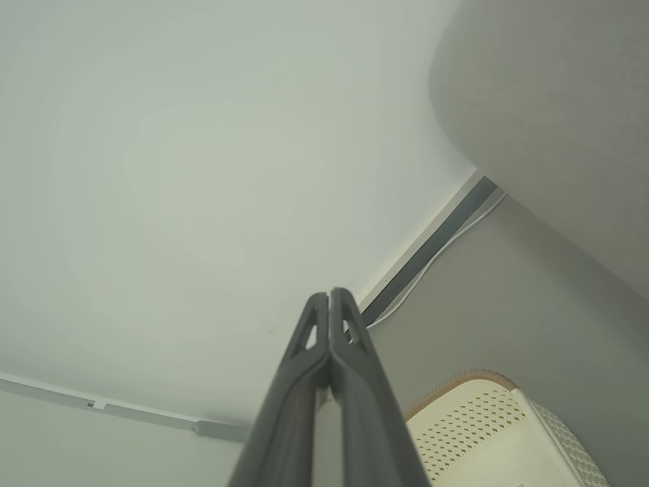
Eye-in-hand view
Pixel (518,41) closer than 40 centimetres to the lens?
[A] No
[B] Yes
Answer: B
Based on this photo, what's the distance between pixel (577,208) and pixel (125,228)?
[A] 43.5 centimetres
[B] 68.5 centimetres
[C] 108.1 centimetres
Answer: B
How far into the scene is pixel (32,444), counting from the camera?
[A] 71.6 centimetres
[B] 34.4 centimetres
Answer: A
